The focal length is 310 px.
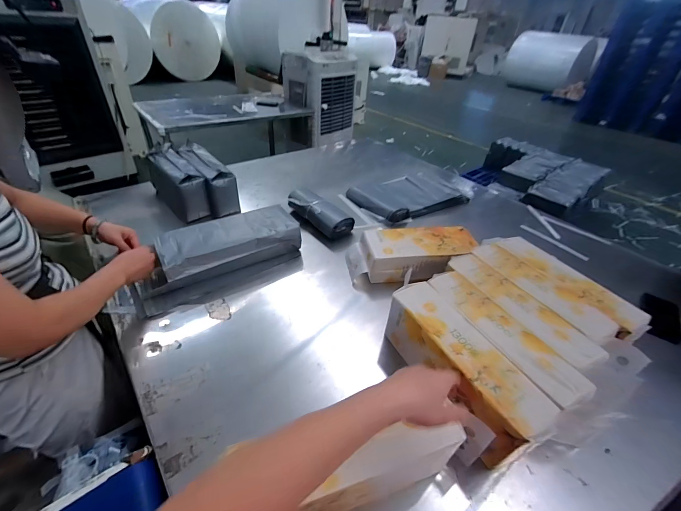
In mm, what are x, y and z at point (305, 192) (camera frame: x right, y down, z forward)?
(-122, -218, 1071)

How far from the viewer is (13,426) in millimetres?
590

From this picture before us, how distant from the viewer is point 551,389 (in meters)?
0.481

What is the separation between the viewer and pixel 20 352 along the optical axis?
0.497 metres

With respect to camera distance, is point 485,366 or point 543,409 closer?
point 543,409

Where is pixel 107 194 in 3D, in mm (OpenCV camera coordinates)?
(-847, -223, 1131)

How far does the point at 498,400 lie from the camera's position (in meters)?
0.469

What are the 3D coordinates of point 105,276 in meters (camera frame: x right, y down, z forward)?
(-0.486, 0.043, 0.644)

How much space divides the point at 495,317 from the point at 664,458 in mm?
369

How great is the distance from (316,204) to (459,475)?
30.43 inches

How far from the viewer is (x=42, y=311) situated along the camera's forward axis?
51.3cm

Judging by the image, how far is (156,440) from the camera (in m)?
0.502

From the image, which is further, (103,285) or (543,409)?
(103,285)

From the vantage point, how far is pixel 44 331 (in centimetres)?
51.4

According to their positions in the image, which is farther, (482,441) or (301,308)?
(301,308)

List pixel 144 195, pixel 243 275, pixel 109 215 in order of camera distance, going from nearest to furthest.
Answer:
1. pixel 243 275
2. pixel 109 215
3. pixel 144 195

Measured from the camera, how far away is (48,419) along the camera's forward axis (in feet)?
2.011

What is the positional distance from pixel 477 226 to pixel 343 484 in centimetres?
106.2

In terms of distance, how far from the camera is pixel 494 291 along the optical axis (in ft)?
2.165

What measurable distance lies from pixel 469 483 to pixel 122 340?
70.1 centimetres

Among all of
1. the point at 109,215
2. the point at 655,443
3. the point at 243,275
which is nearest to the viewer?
the point at 655,443

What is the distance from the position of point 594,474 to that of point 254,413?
0.581 meters

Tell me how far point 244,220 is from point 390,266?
0.430m
